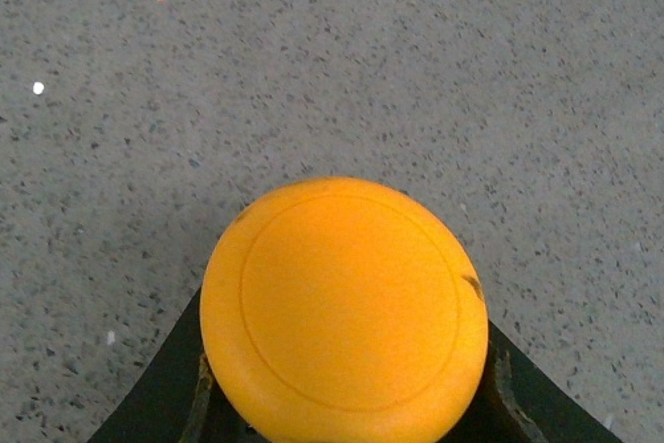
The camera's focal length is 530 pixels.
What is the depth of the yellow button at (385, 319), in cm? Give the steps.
Actual size ≈ 3.8 cm
Edge pixels: (200, 319), (487, 319)
Size in pixels = 487 - 200 = 287 px
Depth = focal length * actual size / size in pixels = 530 * 3.8 / 287 = 7.0 cm
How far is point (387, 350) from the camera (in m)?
0.064
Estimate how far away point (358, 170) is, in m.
0.188
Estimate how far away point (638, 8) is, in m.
0.279
